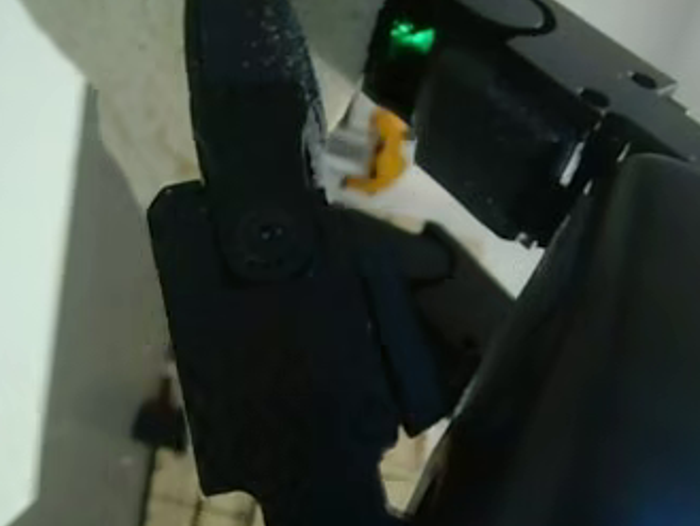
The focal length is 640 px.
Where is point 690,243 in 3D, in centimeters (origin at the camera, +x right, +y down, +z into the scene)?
(3.5, -0.2, 6.3)

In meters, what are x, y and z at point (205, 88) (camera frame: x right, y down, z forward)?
(-0.018, -0.022, 0.085)

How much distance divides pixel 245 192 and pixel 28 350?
2.026 feet

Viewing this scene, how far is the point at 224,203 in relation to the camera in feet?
0.262

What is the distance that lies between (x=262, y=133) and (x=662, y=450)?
5.9cm

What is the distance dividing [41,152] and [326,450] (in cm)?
55.4

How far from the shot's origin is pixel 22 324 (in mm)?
603

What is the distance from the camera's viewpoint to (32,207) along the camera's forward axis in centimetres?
56.7

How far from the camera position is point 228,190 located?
80mm

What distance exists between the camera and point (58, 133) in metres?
0.571

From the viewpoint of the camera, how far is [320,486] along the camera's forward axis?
2.79 inches

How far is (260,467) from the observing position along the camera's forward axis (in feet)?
0.236

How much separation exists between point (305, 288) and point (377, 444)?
0.066ft

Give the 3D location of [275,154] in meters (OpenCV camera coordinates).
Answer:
(-0.009, -0.013, 0.082)

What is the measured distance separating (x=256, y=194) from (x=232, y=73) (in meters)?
0.017

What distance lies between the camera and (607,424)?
5.3 cm

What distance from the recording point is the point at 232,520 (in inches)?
133.37

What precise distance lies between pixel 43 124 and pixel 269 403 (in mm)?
543
